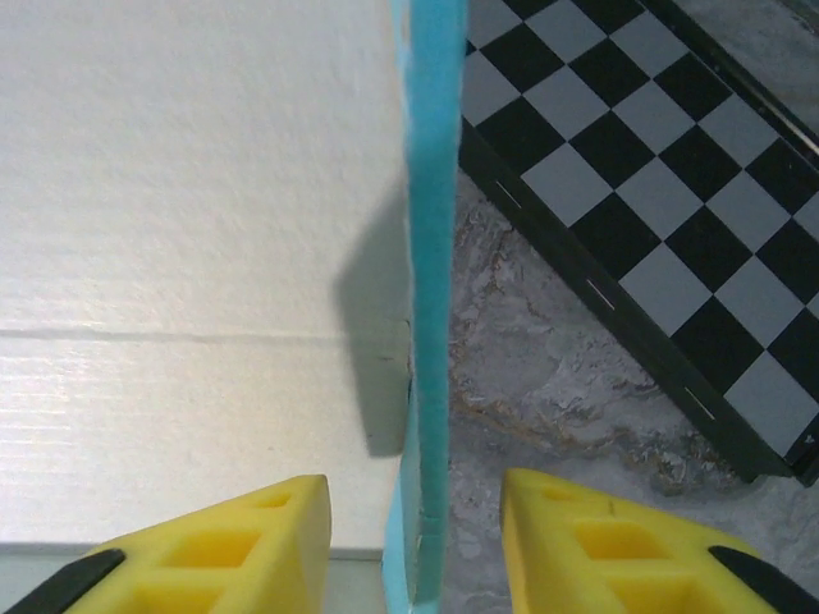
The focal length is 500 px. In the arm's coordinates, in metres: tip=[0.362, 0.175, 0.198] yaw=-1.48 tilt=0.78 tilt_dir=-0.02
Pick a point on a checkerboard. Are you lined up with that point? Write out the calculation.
Checkerboard: at (640, 168)
Where the gripper would land, going straight down: (384, 486)
Gap right in the picture: about 0.150 m
Gap up in the picture: about 0.174 m
Picture right, in the arm's axes = (cos(yaw), sin(yaw)) = (cos(-1.48), sin(-1.48)) = (0.091, -0.996)
Picture up, in the arm's axes = (-sin(yaw), cos(yaw)) = (0.996, 0.091)
Move = gap right * picture right + gap up * picture up = 0.150 * (0.091, -0.996) + 0.174 * (0.996, 0.091) = (0.187, -0.134) m
New position = tip + move = (0.362, 0.175) + (0.187, -0.134) = (0.549, 0.041) m
Distance to move = sqrt(0.187^2 + (-0.134)^2) = 0.230 m
Lined up (within 0.02 m)? 0.230 >= 0.02, so no
